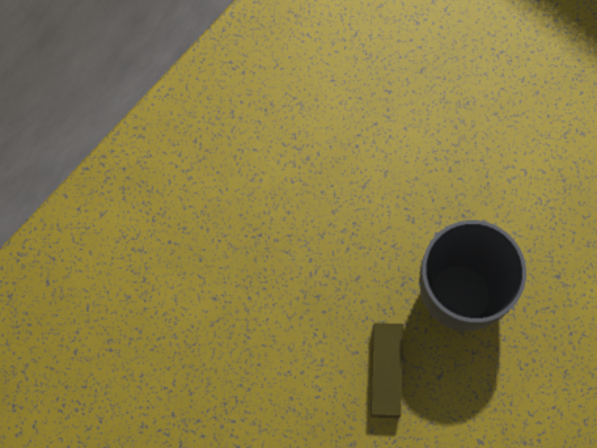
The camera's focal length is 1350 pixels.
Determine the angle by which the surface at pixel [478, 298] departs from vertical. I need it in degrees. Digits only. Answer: 90
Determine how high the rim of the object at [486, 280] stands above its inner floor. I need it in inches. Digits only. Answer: 3
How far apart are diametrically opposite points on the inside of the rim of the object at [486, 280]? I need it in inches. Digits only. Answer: 3
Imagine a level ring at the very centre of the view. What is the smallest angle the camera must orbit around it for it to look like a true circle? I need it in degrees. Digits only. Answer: 14
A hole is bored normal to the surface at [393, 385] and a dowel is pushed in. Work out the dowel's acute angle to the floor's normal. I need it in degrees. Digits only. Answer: 0
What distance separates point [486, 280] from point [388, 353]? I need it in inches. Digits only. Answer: 4
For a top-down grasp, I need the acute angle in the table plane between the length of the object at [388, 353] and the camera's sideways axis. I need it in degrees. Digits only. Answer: 88
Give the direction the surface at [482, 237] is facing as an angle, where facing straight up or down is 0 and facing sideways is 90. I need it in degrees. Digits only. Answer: 86
